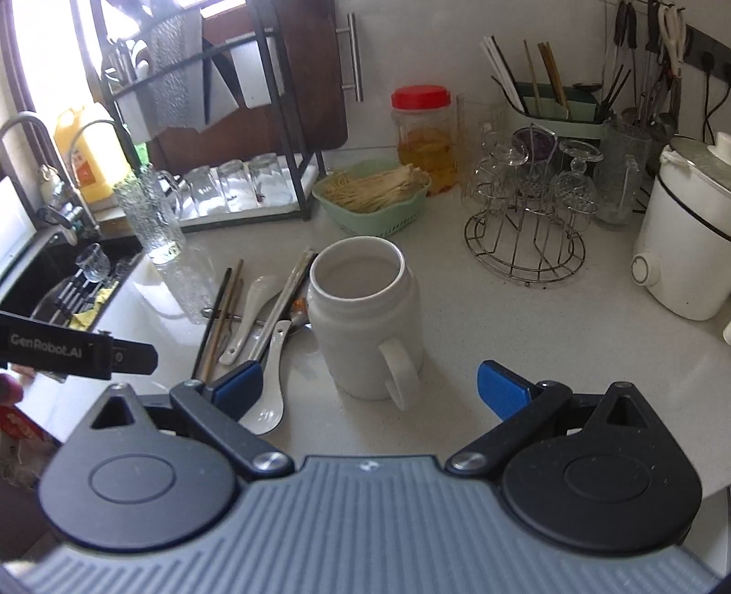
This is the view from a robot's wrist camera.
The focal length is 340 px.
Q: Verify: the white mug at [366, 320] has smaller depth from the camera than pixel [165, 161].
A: yes
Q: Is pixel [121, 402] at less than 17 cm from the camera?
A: yes
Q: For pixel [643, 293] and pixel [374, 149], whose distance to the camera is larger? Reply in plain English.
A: As for pixel [643, 293] and pixel [374, 149], the farther away is pixel [374, 149].
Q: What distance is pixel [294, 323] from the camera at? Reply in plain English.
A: The camera sees pixel [294, 323] at a depth of 35.9 cm.
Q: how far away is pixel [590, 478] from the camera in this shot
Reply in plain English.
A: The estimated depth of pixel [590, 478] from the camera is 4.4 cm.
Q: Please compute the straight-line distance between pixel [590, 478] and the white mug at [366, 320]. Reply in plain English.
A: The distance of pixel [590, 478] from the white mug at [366, 320] is about 18.8 cm.
